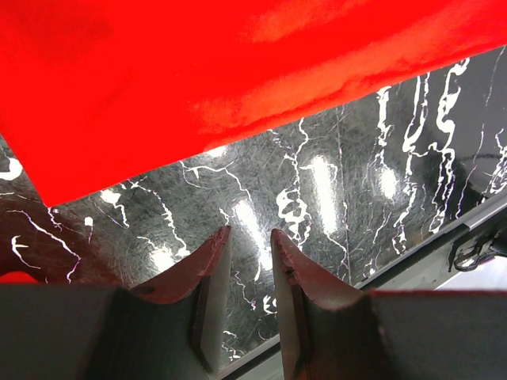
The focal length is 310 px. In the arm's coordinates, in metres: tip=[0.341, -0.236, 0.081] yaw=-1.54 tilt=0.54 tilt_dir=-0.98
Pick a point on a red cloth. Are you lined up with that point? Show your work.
Red cloth: at (119, 90)
Spot straight below the gripper: (204, 169)
Offset right in the picture ≈ -0.040 m
Offset up in the picture ≈ 0.057 m
Picture right, in the arm's axes = (cos(yaw), sin(yaw)) = (cos(-1.54), sin(-1.54)) = (0.031, -1.000)
Picture up, in the arm's axes = (-sin(yaw), cos(yaw)) = (1.000, 0.031)
Move = offset right · picture right + offset up · picture up = -0.040 · (0.031, -1.000) + 0.057 · (1.000, 0.031) = (0.056, 0.042) m
Goal = tip + move = (0.341, -0.236) + (0.056, 0.042) = (0.397, -0.194) m
Length of the move = √(0.056² + 0.042²) = 0.070 m
Lined up (within 0.02 m)? 0.070 ≥ 0.02, so no
